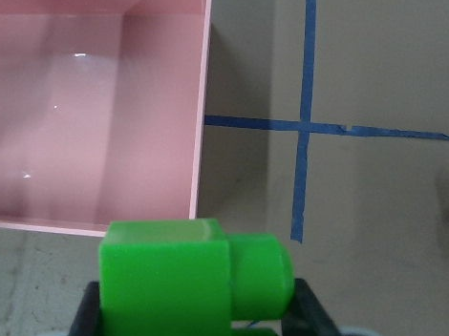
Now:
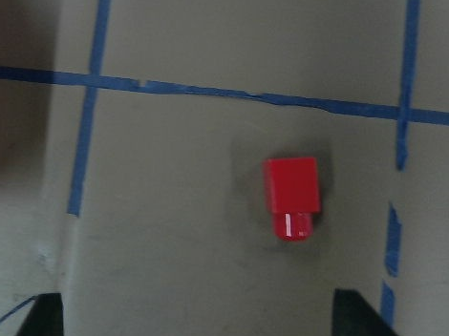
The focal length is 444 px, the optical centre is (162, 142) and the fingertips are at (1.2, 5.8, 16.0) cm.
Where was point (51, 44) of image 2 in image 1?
[265, 97]
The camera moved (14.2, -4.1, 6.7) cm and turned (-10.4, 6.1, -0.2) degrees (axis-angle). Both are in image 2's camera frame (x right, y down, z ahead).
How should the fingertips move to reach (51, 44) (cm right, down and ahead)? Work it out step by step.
Same point in image 1: (265, 97)
Lens distortion: small
Without the rotation = (265, 97) rotated by (10.4, -6.1, 0.2) degrees = (219, 15)
Parallax in x = 219 - 51 = 168 px
Pixels from centre = 219 - 162 = 57 px
Depth = (focal length × move right - pixels from centre × move ahead) / parallax = (444 × 14.2 - 57 × 6.7) / 168 = (6304.8 - 381.9) / 168 = 5922.9 / 168 = 35.3 cm
Right of the camera = (x - centre x) × depth / focal length = (51 - 162) × 35.3 / 444 = -8.8 cm
Down from the camera = (y - centre y) × depth / focal length = (44 - 142) × 35.3 / 444 = -7.8 cm
Offset = (right, down, depth) - fingertips = (-8.8, -7.8, 35.3) - (1.2, 5.8, 16.0) = (-10.0, -13.6, 19.3) cm
Between the fingers? no
